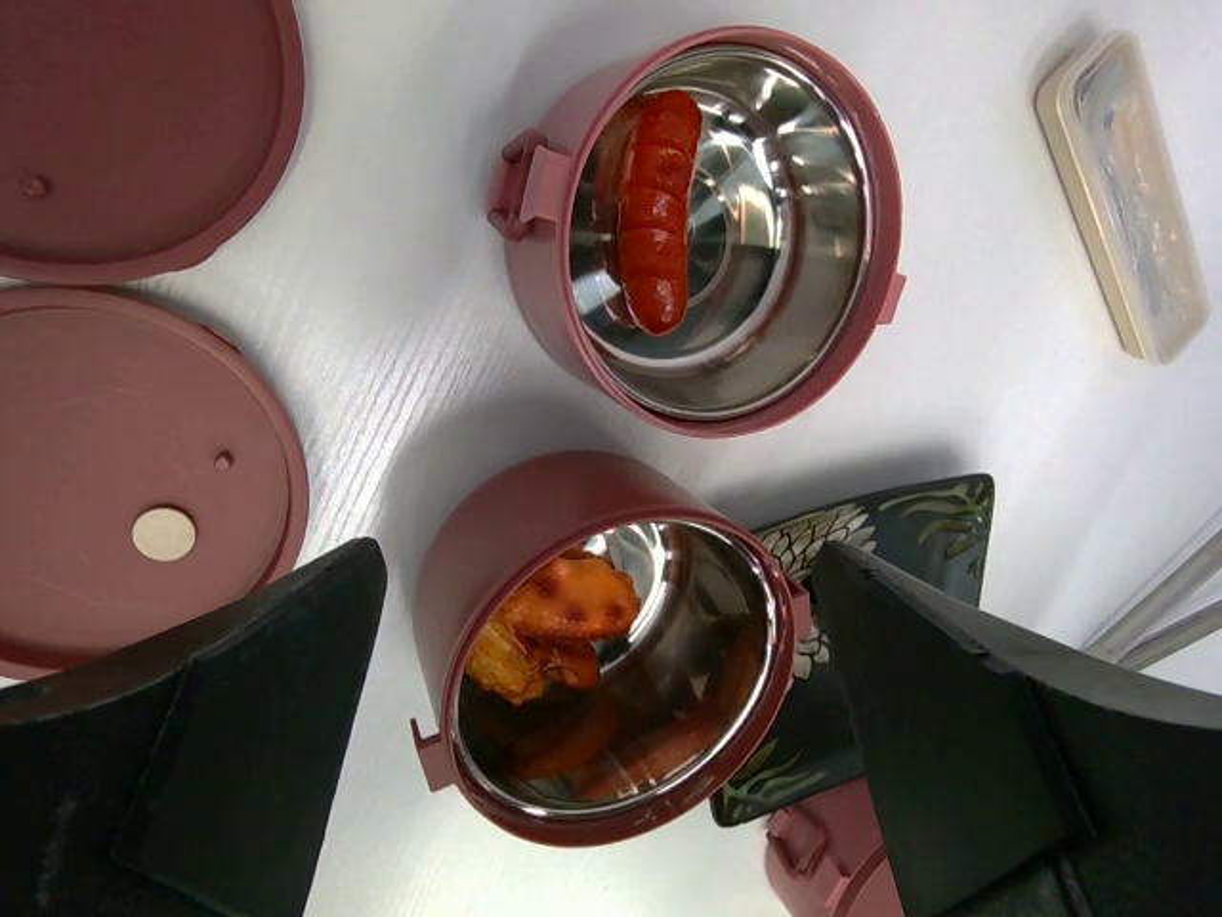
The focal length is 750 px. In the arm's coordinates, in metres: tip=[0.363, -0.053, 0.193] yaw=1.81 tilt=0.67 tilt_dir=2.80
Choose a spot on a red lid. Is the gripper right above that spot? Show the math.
Red lid: at (149, 115)
Where the gripper would land: (431, 384)
Error right in the image ≈ -0.086 m
Error up in the image ≈ 0.096 m
Image right, in the arm's axes = (cos(yaw), sin(yaw)) = (cos(1.81), sin(1.81)) = (-0.237, 0.972)
Image up, in the arm's axes = (-sin(yaw), cos(yaw)) = (-0.972, -0.237)
Move = error right × image right + error up × image up = -0.086 × (-0.237, 0.972) + 0.096 × (-0.972, -0.237) = (-0.073, -0.106) m
New position = tip + move = (0.363, -0.053) + (-0.073, -0.106) = (0.290, -0.159) m
Length of the move = √((-0.073)² + (-0.106)²) = 0.129 m
Lined up (within 0.02 m)? 0.129 ≥ 0.02, so no
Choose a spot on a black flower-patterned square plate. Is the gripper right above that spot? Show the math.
Black flower-patterned square plate: at (927, 530)
Where the gripper would land: (431, 384)
Error right in the image ≈ 0.267 m
Error up in the image ≈ -0.098 m
Image right, in the arm's axes = (cos(yaw), sin(yaw)) = (cos(1.81), sin(1.81)) = (-0.237, 0.972)
Image up, in the arm's axes = (-sin(yaw), cos(yaw)) = (-0.972, -0.237)
Move = error right × image right + error up × image up = 0.267 × (-0.237, 0.972) + (-0.098) × (-0.972, -0.237) = (0.032, 0.283) m
New position = tip + move = (0.363, -0.053) + (0.032, 0.283) = (0.395, 0.230) m
Length of the move = √(0.032² + 0.283²) = 0.285 m
Lined up (within 0.02 m)? 0.285 ≥ 0.02, so no
